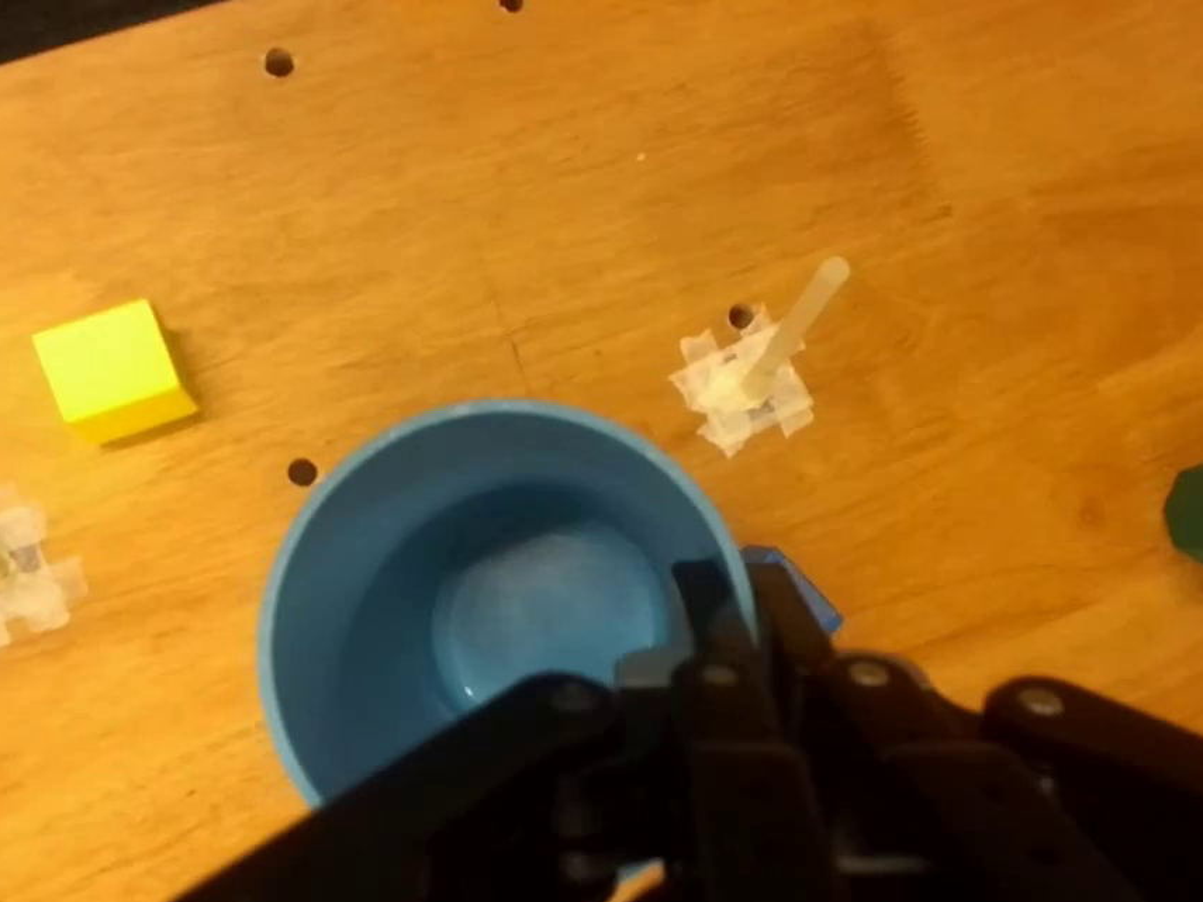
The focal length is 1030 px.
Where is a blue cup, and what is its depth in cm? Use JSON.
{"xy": [495, 529], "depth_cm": 21.6}
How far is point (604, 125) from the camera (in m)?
0.352
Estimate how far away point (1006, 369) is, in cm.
37.6
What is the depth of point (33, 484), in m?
0.323
